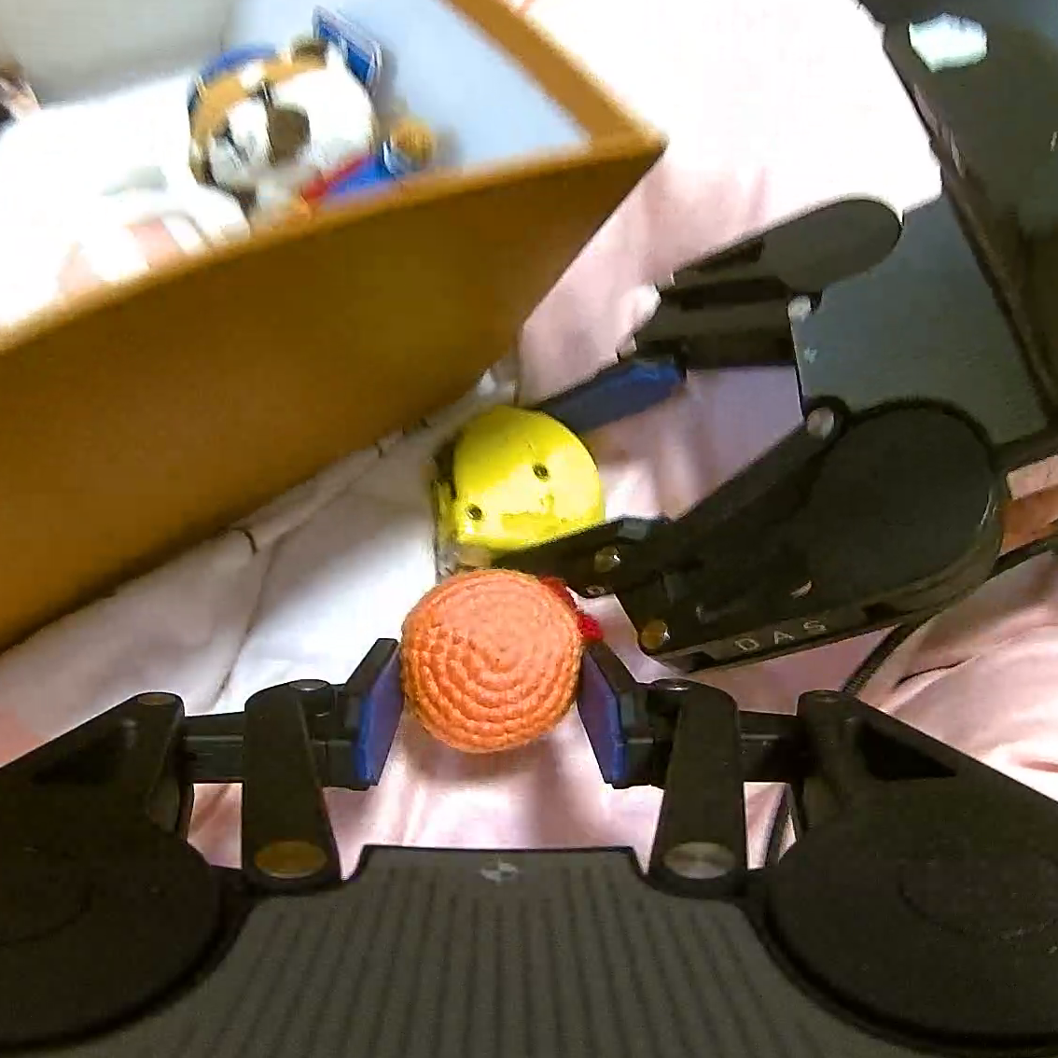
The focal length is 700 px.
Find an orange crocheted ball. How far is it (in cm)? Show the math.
Position in the image: (492, 648)
Opposite edges: (492, 570), (492, 751)
Apparent size = 751 - 570 = 181 px
Physical size: about 3.7 cm
Distance = focal length * physical size / apparent size = 700 * 3.7 / 181 = 14.3 cm
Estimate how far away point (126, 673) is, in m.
0.16
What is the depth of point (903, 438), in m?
0.11
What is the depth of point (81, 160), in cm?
20.9
